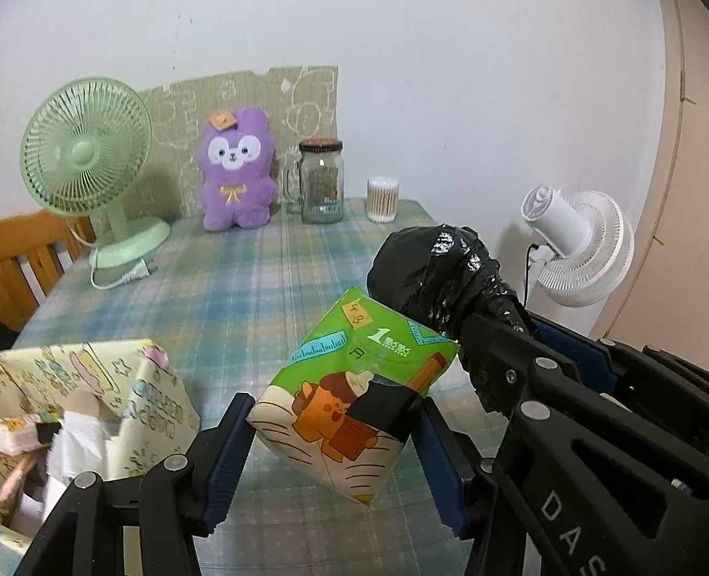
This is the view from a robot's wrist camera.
From the green tissue pack seen at (354,395), how far is the purple plush toy seen at (235,169)?
Options: 32.8 in | 19.1 in | 56.4 in
19.1 in

How far from the camera would you say the white fan seen at (576,242) is?
Options: 37.4 in | 22.6 in | 13.7 in | 8.2 in
22.6 in

What distance separates the green tissue pack seen at (354,395) from the camera?
Options: 2.2 in | 4.1 in
4.1 in

From this vantage point, how far off is the surface at (366,305)?
Options: 12.2 in | 7.9 in | 5.1 in
5.1 in

How far is the purple plush toy seen at (235,169) from where the picture was taken?
Options: 12.1 in | 46.6 in | 19.0 in | 29.8 in
19.0 in

Determine whether the surface at (169,345) is positioned farther from the camera than the surface at (547,377).
Options: Yes | No
Yes

What's the camera's distance to the surface at (332,125)?
Options: 5.1 in | 10.6 in | 22.2 in | 46.3 in
22.2 in

is the surface at (166,74) nearer to camera compared to the green desk fan seen at (88,159)
Options: Yes | No
No

